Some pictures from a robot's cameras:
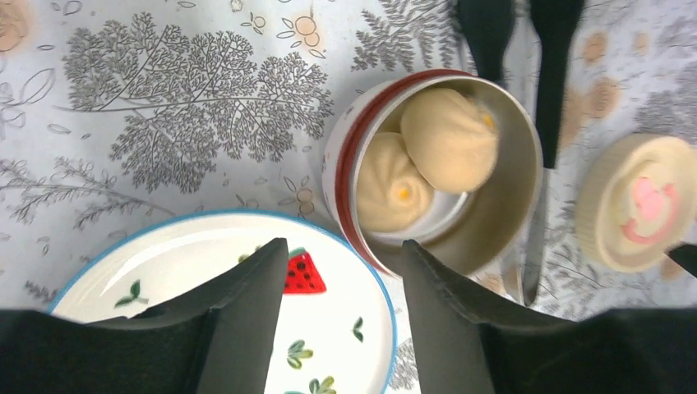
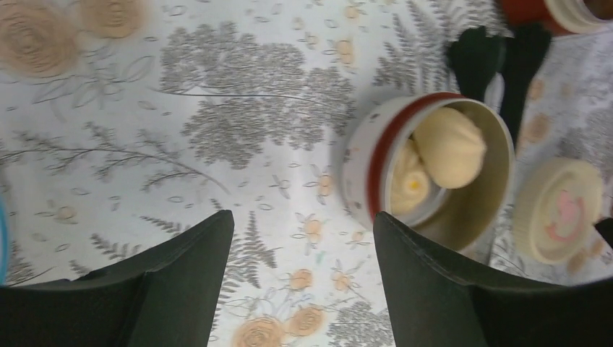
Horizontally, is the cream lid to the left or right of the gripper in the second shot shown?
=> right
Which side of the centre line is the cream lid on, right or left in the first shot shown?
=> right
